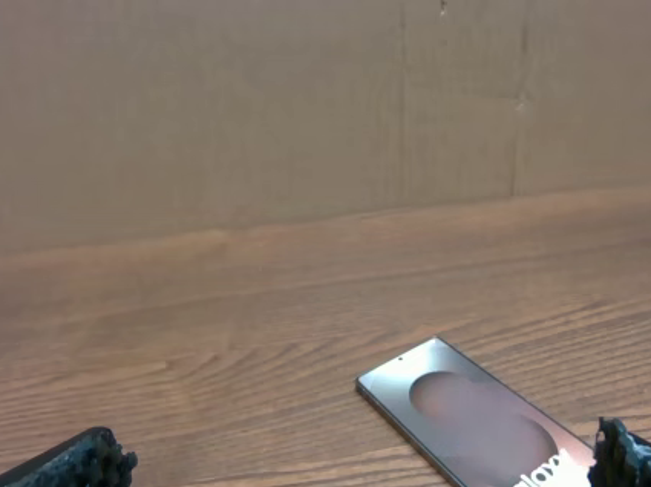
L/R of the phone w.r.t. gripper ... right
the phone axial distance ahead of gripper ... 14.0cm
